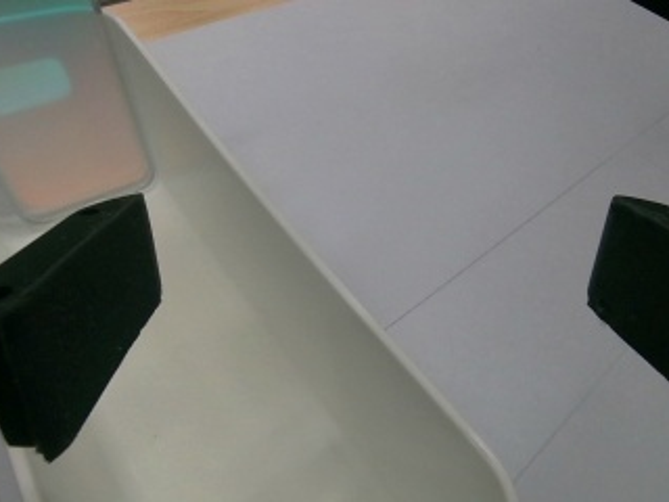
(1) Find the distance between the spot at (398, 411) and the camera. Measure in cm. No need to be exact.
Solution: 15 cm
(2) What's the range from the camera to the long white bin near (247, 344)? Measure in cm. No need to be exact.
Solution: 23 cm
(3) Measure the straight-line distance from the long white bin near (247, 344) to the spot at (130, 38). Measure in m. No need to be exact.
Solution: 0.15 m
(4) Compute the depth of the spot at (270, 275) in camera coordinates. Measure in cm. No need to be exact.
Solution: 19 cm
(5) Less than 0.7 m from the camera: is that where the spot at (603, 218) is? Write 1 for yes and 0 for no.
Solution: 1
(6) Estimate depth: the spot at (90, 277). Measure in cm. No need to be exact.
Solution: 7 cm
